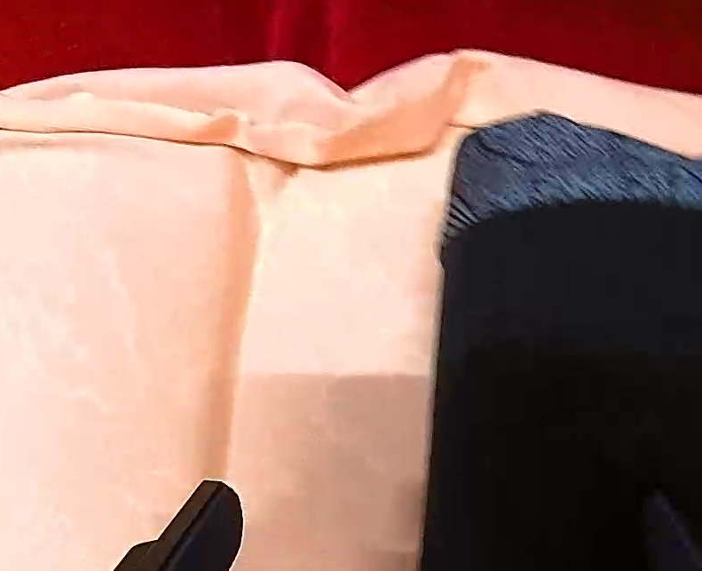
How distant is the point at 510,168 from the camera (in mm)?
147

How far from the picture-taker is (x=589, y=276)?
12.1 cm

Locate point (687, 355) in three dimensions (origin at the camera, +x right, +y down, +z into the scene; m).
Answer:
(0.077, 0.015, 0.109)

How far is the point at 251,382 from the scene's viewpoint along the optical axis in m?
0.219

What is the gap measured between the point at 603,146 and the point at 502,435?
0.287ft

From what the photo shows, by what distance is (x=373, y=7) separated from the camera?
209mm

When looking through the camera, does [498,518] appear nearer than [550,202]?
Yes

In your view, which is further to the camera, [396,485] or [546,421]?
[396,485]

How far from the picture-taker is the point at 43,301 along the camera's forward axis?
236 mm

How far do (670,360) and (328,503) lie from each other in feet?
0.429

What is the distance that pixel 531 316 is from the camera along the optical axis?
0.121 meters

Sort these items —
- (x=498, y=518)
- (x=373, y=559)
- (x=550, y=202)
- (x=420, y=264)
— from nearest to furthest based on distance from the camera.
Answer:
(x=498, y=518)
(x=550, y=202)
(x=373, y=559)
(x=420, y=264)

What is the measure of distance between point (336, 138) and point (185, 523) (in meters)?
0.176

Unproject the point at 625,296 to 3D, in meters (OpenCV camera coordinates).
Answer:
(0.064, 0.002, 0.117)

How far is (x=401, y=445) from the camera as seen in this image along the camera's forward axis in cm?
19.2

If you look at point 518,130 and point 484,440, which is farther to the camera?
point 518,130

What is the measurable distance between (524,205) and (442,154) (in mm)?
103

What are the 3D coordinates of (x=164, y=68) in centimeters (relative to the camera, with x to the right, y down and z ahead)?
(-9.6, -10.9, 25.0)

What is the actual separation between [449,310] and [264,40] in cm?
16.7

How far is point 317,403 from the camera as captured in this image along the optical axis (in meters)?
0.207

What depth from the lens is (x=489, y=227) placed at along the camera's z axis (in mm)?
138

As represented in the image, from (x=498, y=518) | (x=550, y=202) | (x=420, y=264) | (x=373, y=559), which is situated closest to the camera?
(x=498, y=518)

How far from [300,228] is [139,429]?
4.37 inches
